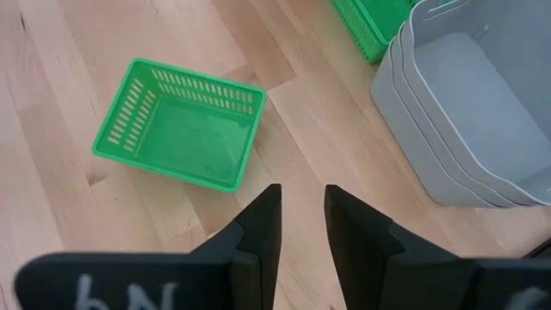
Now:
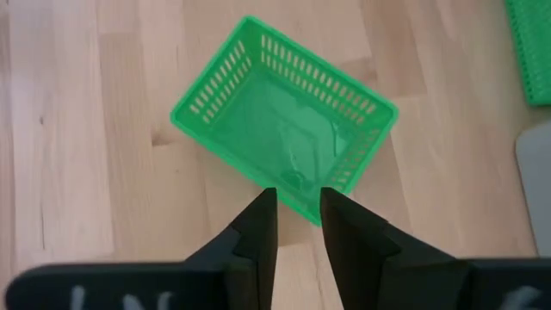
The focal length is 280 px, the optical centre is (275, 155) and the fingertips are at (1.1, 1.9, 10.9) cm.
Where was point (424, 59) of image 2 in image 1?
[287, 53]
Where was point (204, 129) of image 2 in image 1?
[129, 155]
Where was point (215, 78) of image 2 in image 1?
[124, 112]
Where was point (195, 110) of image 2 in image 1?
[114, 141]
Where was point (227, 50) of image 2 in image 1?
[126, 88]
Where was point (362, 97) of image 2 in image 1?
[240, 92]
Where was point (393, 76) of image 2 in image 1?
[268, 71]
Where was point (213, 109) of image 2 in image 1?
[132, 138]
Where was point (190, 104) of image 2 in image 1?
[107, 137]
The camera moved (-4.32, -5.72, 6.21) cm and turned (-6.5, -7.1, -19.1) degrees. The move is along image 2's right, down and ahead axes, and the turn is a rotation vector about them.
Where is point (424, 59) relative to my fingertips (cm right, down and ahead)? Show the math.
In image 1: (287, 53)
Lens distortion: small
Corrected for the turn = (287, 53) rotated by (6.5, 7.1, 19.1) degrees = (364, 30)
Parallax in x = 364 - 424 = -60 px
Pixels from centre = 364 - 275 = 89 px
Depth = (focal length · move right - pixels from centre · move ahead) / parallax = (280 · (-4.32) - 89 · 6.21) / (-60) = (-1209.6 - 552.69) / (-60) = -1762.29 / (-60) = 29.4 cm
Right of the camera = (x - centre x) · depth / focal length = (424 - 275) · 29.4 / 280 = 15.6 cm
Down from the camera = (y - centre y) · depth / focal length = (59 - 155) · 29.4 / 280 = -10.1 cm
From the fingertips = (right, down, depth) - fingertips = (15.6, -10.1, 29.4) - (1.1, 1.9, 10.9) = (14.5, -12.0, 18.5) cm
If I closed now, would that point be between the fingertips? no
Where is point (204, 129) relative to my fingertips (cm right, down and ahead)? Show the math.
In image 1: (129, 155)
Lens distortion: small
Corrected for the turn = (129, 155) rotated by (6.5, 7.1, 19.1) degrees = (181, 84)
Parallax in y = 84 - 129 = -45 px
Pixels from centre = 84 - 155 = -71 px
Depth = (focal length · move down - pixels from centre · move ahead) / parallax = (280 · (-5.72) - (-71) · 6.21) / (-45) = (-1601.6 - (-440.91)) / (-45) = -1160.69 / (-45) = 25.8 cm
Right of the camera = (x - centre x) · depth / focal length = (204 - 275) · 25.8 / 280 = -6.5 cm
Down from the camera = (y - centre y) · depth / focal length = (129 - 155) · 25.8 / 280 = -2.4 cm
From the fingertips = (right, down, depth) - fingertips = (-6.5, -2.4, 25.8) - (1.1, 1.9, 10.9) = (-7.6, -4.3, 14.9) cm
If I closed now, would that point be between the fingertips? no
